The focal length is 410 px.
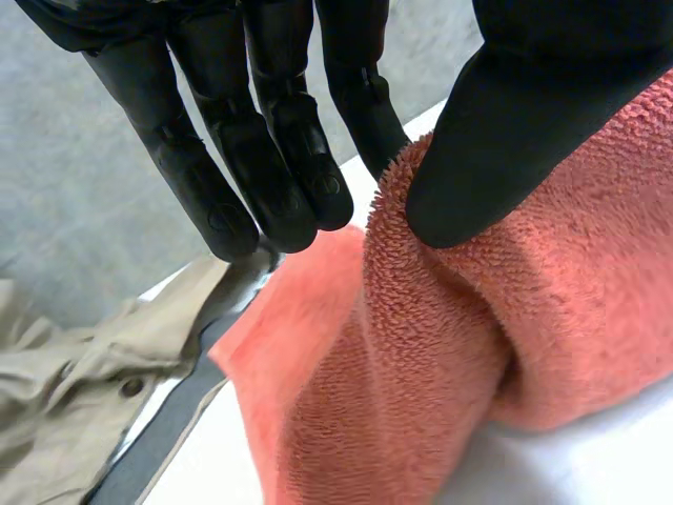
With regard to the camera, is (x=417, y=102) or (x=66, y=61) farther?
(x=417, y=102)

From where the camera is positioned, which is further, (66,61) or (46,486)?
(66,61)

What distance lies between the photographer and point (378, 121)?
0.142 m

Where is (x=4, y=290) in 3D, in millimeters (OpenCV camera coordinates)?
(-361, 38, 444)

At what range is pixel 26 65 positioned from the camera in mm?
495

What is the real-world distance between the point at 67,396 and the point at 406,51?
1.990ft

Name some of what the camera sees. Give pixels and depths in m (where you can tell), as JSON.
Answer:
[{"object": "orange towel", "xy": [443, 368]}, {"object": "beige garment", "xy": [62, 390], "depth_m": 0.333}]

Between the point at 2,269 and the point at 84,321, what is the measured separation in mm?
123

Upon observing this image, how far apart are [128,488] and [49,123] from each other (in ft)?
1.560

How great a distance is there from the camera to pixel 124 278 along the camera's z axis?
1.982 feet

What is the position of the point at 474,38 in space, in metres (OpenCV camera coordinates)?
(0.216, -0.342, 0.644)

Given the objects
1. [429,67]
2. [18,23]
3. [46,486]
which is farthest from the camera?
[429,67]

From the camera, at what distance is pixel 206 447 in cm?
25.2

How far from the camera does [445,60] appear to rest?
2.107 ft

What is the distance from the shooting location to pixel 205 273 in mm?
363

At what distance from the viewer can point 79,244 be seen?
572 millimetres

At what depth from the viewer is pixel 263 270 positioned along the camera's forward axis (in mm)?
389

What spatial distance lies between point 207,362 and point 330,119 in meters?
0.430
